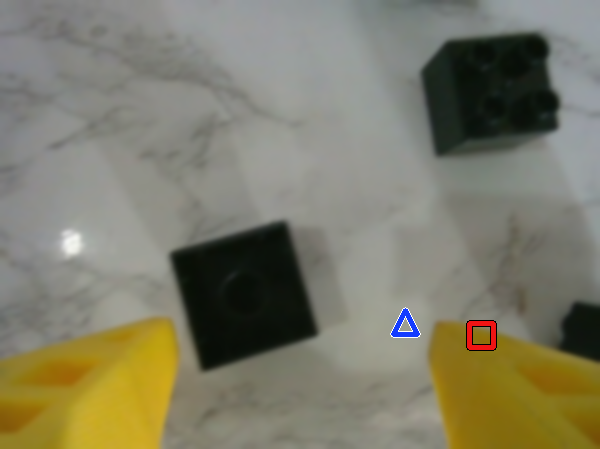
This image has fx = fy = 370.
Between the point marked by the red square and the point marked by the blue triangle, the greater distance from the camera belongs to the point marked by the blue triangle.
